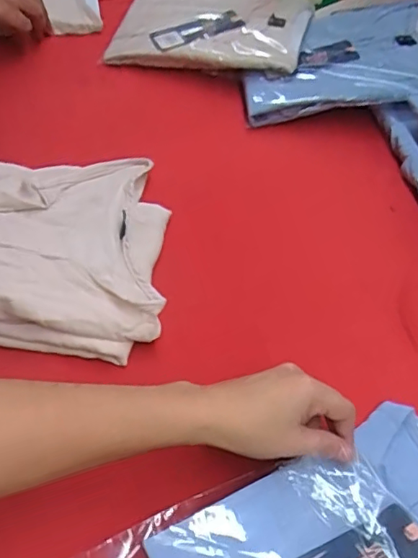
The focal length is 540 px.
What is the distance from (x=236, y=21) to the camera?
2.432ft

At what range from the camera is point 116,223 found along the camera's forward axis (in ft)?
1.792

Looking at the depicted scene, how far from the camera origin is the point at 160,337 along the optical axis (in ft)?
1.583

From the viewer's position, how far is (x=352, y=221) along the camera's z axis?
591 mm

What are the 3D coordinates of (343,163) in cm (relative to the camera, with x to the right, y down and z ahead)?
(15.9, -13.6, 65.9)

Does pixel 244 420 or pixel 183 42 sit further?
pixel 183 42

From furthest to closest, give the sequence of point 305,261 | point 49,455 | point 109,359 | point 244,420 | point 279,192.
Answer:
point 279,192, point 305,261, point 109,359, point 244,420, point 49,455

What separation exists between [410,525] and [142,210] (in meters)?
0.376

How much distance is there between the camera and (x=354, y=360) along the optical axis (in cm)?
49.6

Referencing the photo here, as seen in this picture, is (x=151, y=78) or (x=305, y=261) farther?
(x=151, y=78)

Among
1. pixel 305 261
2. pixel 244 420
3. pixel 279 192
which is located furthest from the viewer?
pixel 279 192

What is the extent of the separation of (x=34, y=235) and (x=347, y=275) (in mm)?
304

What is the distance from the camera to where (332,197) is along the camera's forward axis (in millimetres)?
622

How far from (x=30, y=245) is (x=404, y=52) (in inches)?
20.57

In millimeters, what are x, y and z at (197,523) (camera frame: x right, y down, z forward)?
(-8, 167, 360)

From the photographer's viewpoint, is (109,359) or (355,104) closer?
(109,359)

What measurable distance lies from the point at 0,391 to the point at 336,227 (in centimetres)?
38.7

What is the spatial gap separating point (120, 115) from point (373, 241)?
0.369 metres

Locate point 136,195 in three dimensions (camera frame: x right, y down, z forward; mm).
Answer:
(-78, -89, 587)

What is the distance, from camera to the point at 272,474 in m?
0.401

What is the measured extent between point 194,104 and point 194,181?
136 mm

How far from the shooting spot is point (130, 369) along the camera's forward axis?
47.5 centimetres

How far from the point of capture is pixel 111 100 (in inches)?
28.99
